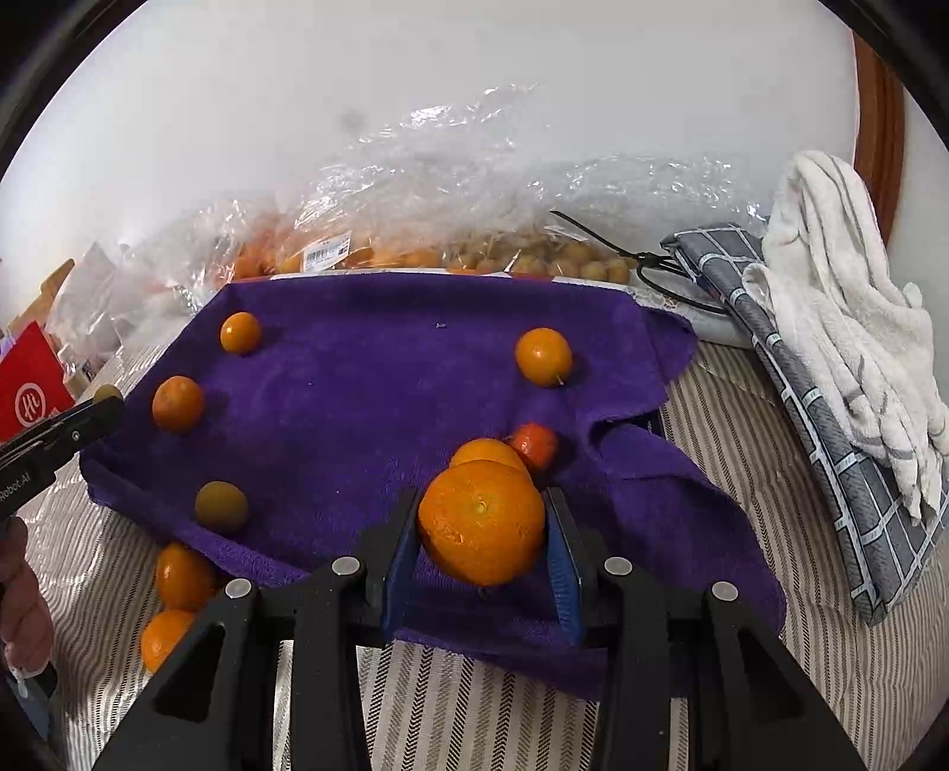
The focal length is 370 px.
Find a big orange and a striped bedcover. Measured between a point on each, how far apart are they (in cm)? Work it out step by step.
Big orange: pixel (482, 509), depth: about 9.7 cm
Striped bedcover: pixel (439, 710), depth: about 9.8 cm
Difference in the image plane: about 8.5 cm
Depth difference = 9.8 - 9.7 = 0.1 cm
Straight-line distance = sqrt(difference in the image plane^2 + depth difference^2) = sqrt(8.5^2 + 0.1^2) = 8.5 cm
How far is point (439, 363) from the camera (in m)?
0.22
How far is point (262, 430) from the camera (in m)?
0.19
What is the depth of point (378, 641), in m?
0.06
